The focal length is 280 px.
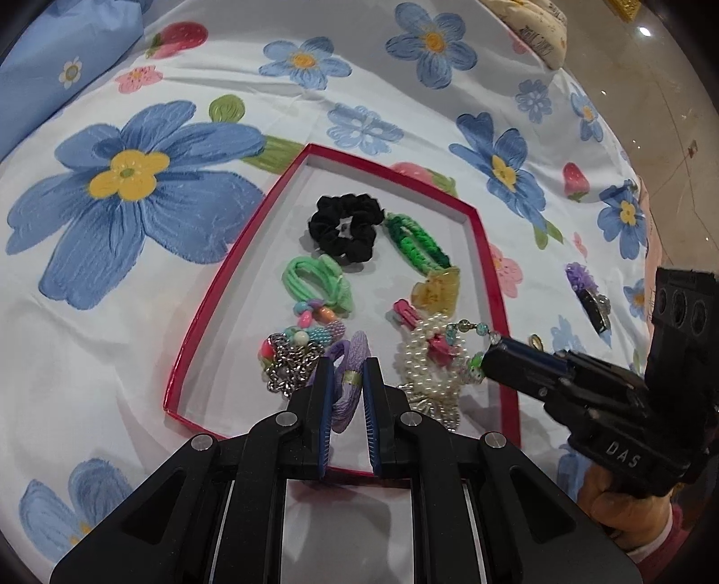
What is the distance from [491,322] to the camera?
21.9 cm

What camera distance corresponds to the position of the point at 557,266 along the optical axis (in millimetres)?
374

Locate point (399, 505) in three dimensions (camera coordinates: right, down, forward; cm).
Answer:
(3.0, 12.0, 12.4)

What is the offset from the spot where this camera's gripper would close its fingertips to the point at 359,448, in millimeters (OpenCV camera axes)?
(7, 54, 13)

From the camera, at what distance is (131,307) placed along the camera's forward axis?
129 mm

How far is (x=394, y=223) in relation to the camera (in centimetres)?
25.2

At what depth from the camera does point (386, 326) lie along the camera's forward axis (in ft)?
0.650

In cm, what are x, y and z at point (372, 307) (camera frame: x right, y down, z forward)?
(1.9, 0.9, 20.4)

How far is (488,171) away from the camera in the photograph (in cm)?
43.0

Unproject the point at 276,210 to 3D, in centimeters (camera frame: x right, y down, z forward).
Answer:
(-5.8, -7.0, 21.8)

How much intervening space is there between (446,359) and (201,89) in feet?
1.410

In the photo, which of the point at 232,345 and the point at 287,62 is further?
the point at 287,62

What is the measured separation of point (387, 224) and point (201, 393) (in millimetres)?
211

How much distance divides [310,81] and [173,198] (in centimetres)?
29.0

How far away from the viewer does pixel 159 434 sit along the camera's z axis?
0.346ft

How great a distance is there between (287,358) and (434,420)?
9.6 centimetres

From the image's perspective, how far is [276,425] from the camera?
2.94 inches

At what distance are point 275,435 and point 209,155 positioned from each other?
255 millimetres

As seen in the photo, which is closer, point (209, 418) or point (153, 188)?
point (209, 418)

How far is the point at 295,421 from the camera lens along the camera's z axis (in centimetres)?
7.7

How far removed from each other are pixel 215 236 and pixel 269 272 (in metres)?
0.049

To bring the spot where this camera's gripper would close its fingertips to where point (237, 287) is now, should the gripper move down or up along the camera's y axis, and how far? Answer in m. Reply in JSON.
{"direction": "up", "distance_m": 0.040}

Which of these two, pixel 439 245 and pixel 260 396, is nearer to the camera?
pixel 260 396

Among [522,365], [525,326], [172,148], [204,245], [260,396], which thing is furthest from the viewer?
[525,326]

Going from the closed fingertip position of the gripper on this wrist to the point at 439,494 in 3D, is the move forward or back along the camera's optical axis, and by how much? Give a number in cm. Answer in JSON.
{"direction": "back", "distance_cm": 8.2}

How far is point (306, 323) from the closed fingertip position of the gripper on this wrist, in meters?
0.051

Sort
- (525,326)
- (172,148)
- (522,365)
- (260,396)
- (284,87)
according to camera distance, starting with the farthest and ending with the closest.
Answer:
(284,87) → (525,326) → (172,148) → (260,396) → (522,365)
